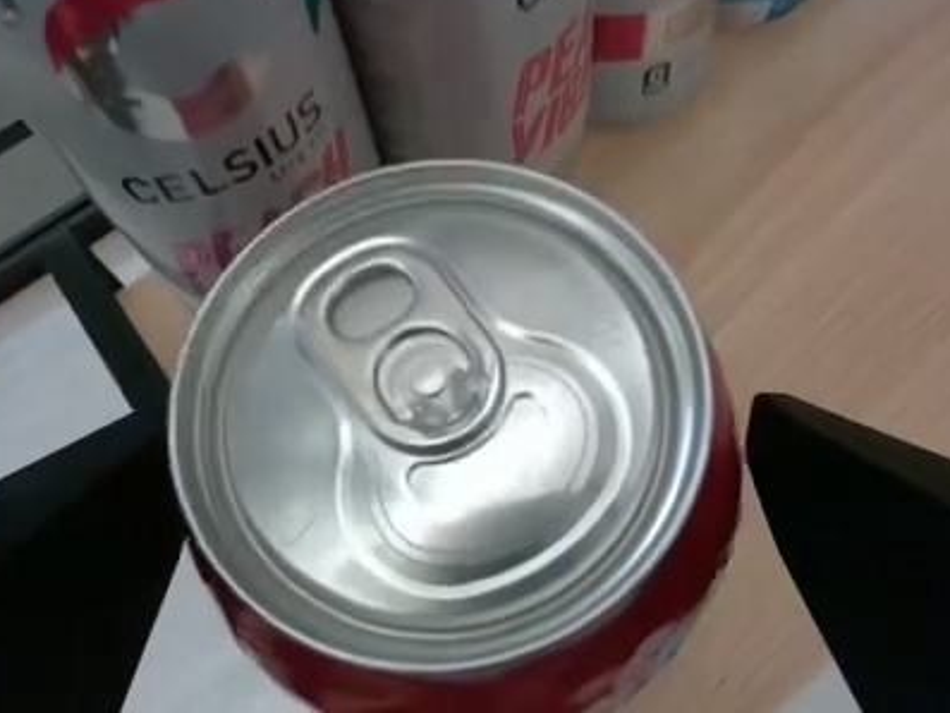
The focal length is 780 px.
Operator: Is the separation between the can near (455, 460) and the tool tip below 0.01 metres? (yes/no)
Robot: No.
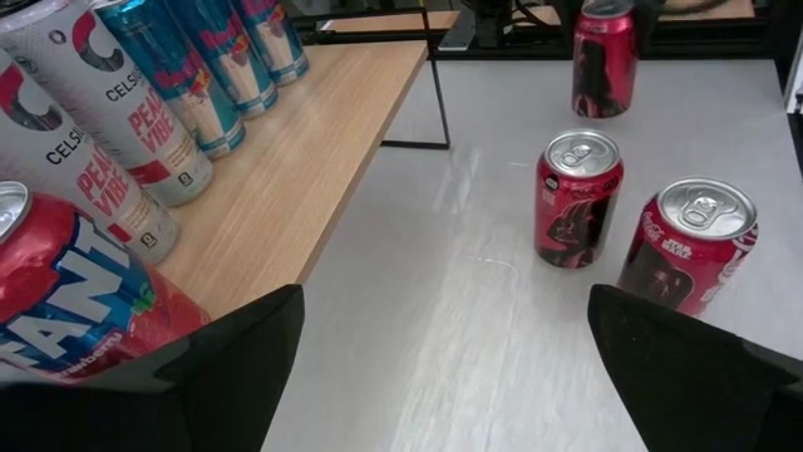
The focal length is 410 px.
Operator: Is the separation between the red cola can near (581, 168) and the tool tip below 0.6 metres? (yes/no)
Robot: Yes.
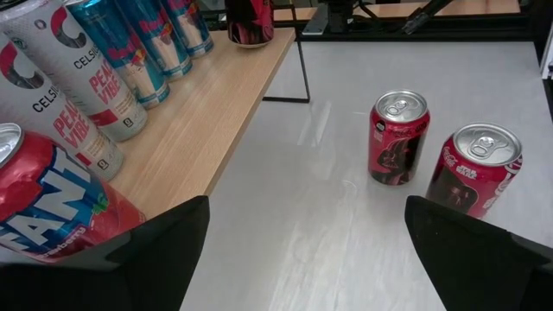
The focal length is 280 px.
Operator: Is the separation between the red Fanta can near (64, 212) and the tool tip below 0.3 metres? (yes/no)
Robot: Yes.
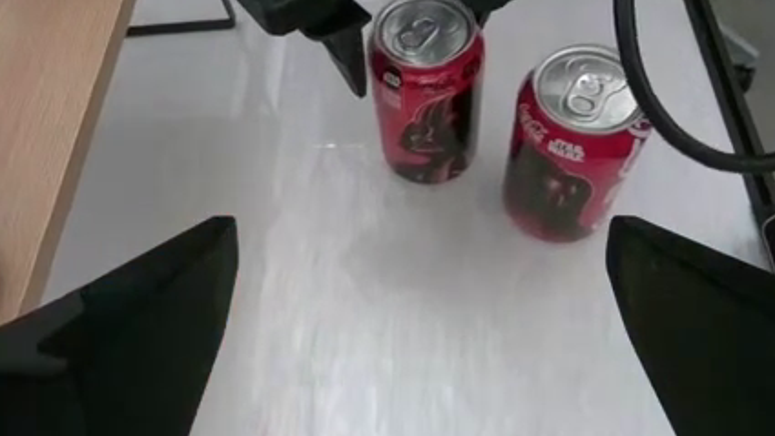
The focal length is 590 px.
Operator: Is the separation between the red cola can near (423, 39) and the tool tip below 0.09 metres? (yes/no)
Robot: No.
